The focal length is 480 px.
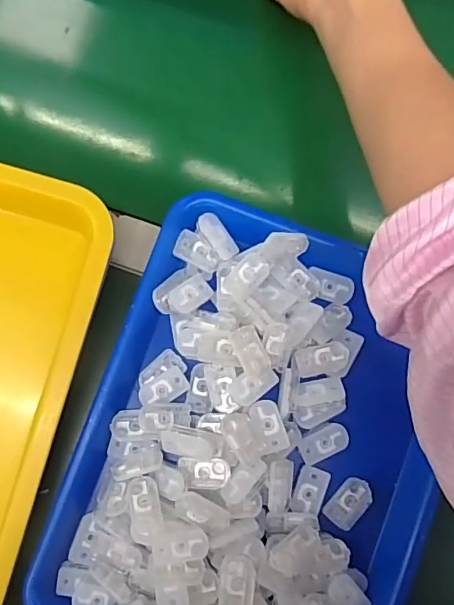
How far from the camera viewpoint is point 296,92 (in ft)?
1.552

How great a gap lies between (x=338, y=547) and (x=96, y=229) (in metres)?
0.282

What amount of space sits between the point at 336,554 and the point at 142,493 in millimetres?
143

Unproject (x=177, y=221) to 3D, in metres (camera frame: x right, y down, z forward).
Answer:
(-0.037, -0.058, 0.366)

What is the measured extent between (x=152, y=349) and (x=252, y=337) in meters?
0.082

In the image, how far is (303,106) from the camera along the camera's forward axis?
0.479m

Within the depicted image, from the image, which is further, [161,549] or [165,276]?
[165,276]

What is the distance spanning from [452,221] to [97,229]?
22.2cm

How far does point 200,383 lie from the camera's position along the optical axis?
1.165ft

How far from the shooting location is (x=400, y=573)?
31.9cm

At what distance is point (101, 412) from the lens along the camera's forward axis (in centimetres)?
33.2

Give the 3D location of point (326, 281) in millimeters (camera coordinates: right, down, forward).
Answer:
(75, -14, 380)

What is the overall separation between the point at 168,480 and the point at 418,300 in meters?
0.194

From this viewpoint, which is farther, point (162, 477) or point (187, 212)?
point (187, 212)

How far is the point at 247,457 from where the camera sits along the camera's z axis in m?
0.317

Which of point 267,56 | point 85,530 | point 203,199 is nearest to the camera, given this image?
point 85,530

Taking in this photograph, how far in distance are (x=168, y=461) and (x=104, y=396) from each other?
6.6 cm

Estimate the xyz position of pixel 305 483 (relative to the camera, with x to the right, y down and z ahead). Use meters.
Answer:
(0.057, 0.132, 0.341)

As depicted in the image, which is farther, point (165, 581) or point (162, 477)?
point (162, 477)

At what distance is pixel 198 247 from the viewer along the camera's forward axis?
0.369m

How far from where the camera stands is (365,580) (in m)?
0.328

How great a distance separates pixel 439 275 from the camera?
272 mm

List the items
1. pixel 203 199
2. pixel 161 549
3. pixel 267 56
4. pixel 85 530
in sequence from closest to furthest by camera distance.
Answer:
pixel 161 549 < pixel 85 530 < pixel 203 199 < pixel 267 56
